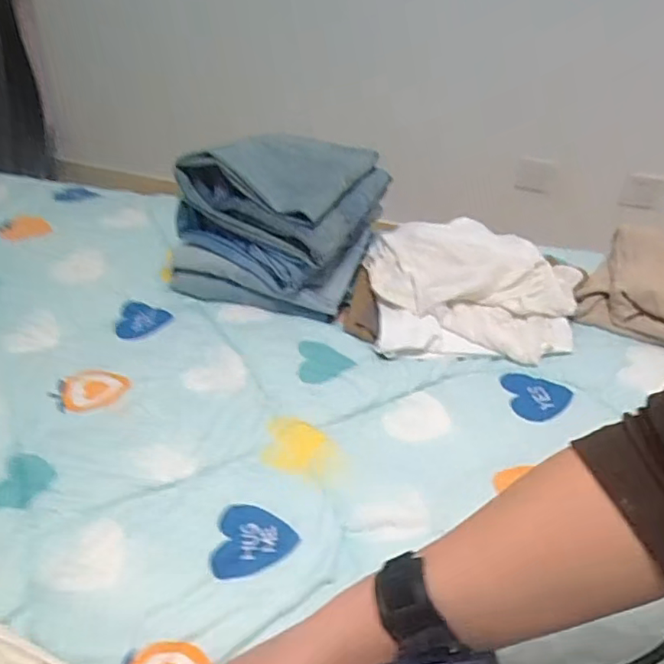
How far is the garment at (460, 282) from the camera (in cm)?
85.9
